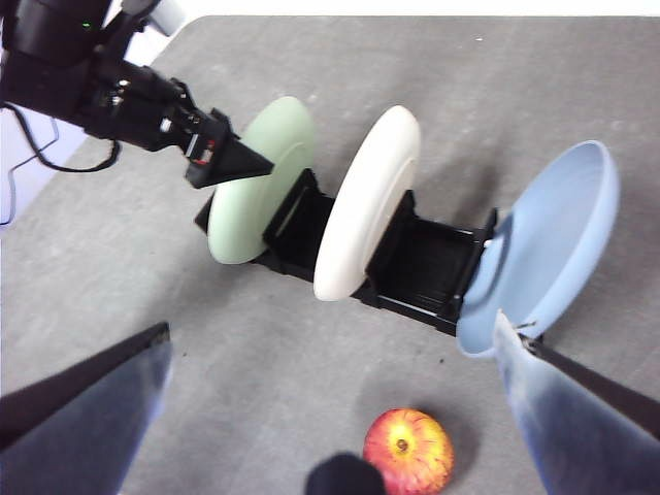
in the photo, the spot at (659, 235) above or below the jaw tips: above
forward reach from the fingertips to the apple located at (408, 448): 0.171 m
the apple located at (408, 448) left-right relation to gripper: right
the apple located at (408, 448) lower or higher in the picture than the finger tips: lower
